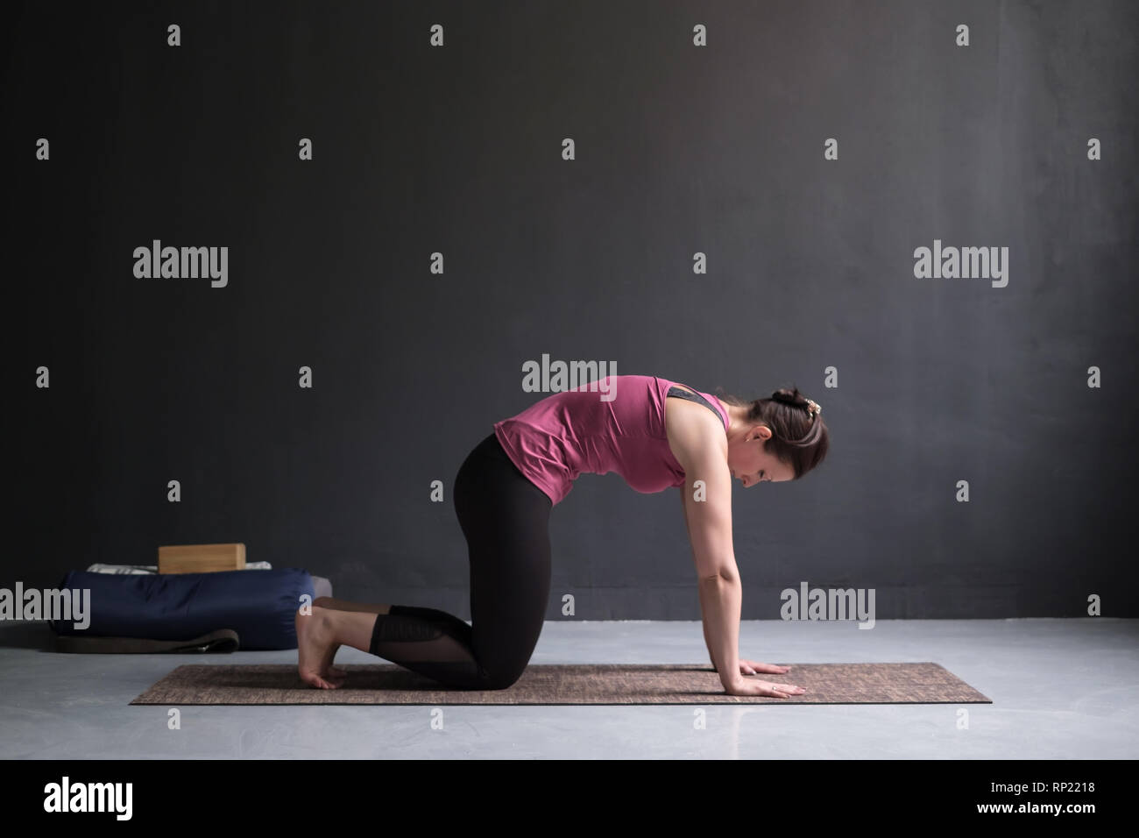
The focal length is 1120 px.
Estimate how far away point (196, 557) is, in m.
3.896
